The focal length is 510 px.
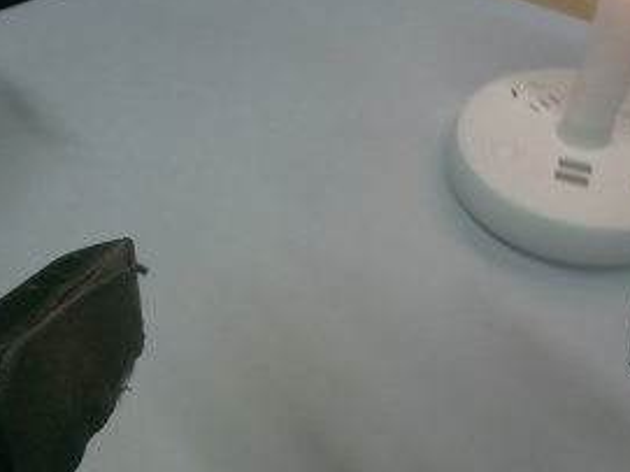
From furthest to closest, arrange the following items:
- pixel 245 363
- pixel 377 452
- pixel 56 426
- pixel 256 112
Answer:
pixel 256 112
pixel 245 363
pixel 377 452
pixel 56 426

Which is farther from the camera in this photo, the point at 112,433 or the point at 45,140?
the point at 45,140

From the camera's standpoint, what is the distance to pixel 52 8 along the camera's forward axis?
43.2cm

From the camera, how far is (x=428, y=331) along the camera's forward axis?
0.202 meters

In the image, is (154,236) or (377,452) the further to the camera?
(154,236)

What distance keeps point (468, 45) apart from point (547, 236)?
188mm

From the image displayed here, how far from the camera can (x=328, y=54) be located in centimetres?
34.6

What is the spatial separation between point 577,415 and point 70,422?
168 mm

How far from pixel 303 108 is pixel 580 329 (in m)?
0.196

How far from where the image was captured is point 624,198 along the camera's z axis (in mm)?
198

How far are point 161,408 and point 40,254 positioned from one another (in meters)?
0.110

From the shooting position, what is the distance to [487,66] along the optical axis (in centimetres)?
32.0

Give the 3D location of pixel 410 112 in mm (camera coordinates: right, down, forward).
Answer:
(57, -73, 295)

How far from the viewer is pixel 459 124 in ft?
0.788

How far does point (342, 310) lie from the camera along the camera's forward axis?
21.2 cm

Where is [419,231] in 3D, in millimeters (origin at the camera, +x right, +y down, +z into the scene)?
(50, -2, 236)

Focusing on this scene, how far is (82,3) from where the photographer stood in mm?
435

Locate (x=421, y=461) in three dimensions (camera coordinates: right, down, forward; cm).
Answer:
(3.7, 7.7, 17.0)

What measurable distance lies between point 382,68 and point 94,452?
0.267m

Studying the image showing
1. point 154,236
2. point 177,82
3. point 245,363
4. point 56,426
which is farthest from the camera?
point 177,82

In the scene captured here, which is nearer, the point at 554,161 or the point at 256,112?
the point at 554,161

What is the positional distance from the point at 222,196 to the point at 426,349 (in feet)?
0.431

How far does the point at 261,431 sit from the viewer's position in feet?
0.601
